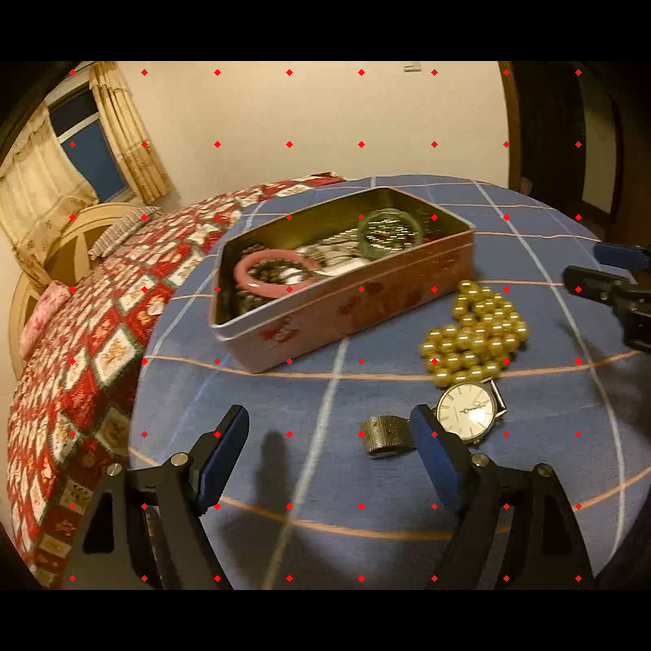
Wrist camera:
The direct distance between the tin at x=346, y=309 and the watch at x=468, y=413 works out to 96 mm.
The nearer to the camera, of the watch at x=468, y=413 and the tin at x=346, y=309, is the watch.
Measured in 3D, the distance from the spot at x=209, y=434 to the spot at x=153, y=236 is 1019 mm.
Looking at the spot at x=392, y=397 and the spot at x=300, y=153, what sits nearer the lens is the spot at x=392, y=397.
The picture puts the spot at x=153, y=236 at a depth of 742 mm.
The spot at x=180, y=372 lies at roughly 180 mm from the camera.
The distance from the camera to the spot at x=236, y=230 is 342 mm.
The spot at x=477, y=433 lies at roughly 100 mm from the camera.
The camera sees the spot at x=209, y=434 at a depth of 85 mm.
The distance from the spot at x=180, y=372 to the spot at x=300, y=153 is 1722 mm.
